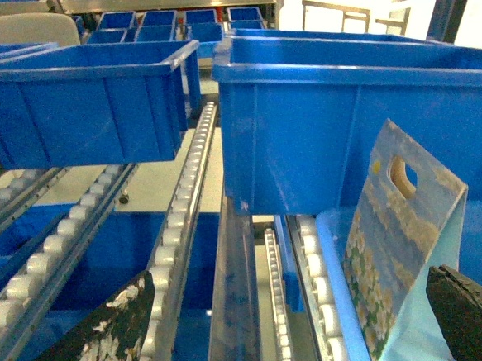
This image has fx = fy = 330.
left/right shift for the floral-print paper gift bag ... 8 cm right.
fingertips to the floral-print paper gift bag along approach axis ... 11 cm.
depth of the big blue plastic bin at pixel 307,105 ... 33 cm.
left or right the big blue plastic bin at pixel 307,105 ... Right.
